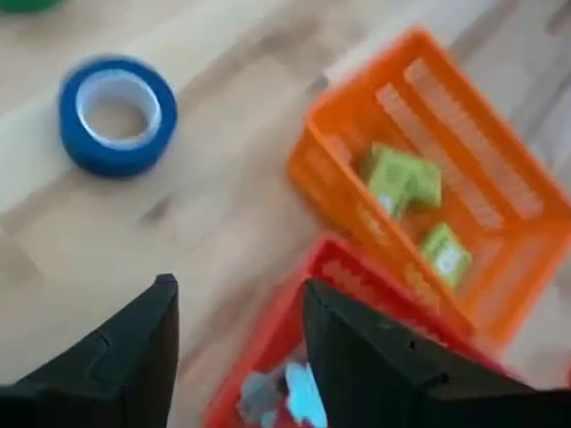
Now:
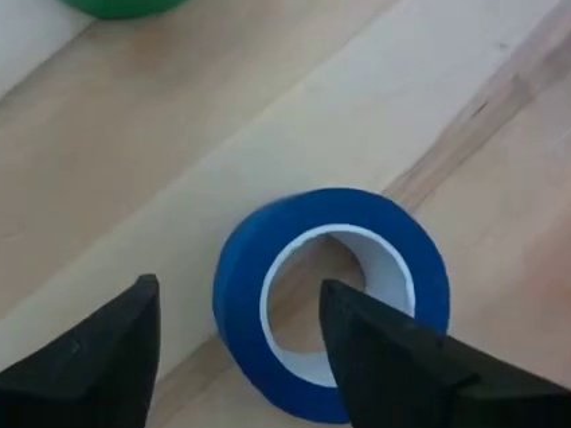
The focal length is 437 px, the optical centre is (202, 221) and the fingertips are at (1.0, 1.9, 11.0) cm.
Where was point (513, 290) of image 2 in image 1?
[241, 162]
